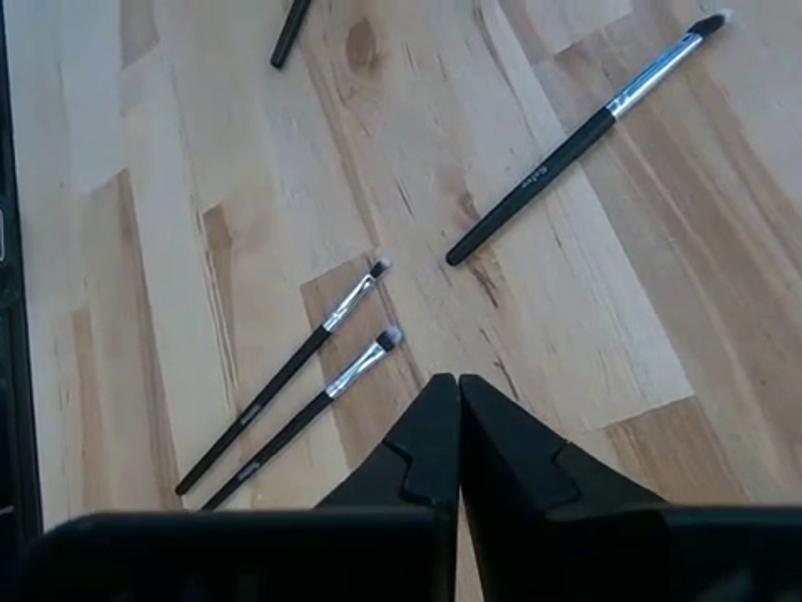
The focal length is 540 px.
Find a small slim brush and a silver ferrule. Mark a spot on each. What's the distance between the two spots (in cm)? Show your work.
Small slim brush: pixel (319, 336), depth: about 23.5 cm
Silver ferrule: pixel (679, 51), depth: about 20.1 cm
Gap in the image plane: about 17.7 cm
Depth gap = 23.5 - 20.1 = 3.4 cm
Straight-line distance = sqrt(gap in the image plane^2 + depth gap^2) = sqrt(17.7^2 + 3.4^2) = 18.0 cm
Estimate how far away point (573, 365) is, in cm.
19.4
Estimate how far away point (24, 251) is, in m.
0.332
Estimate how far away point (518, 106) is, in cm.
22.4
